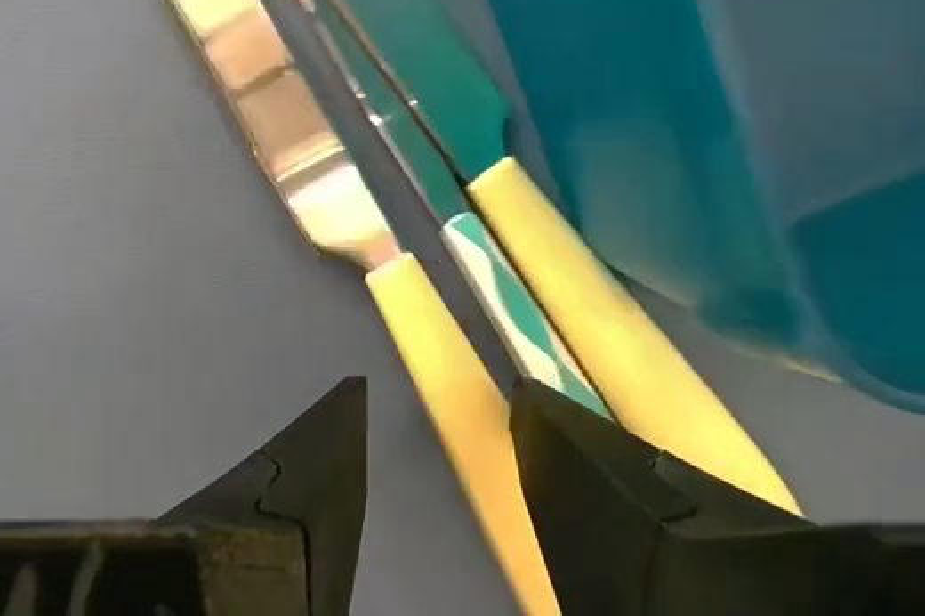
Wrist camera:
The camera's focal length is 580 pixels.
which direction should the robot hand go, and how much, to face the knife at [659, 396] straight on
right 4.0 cm, up 0.2 cm
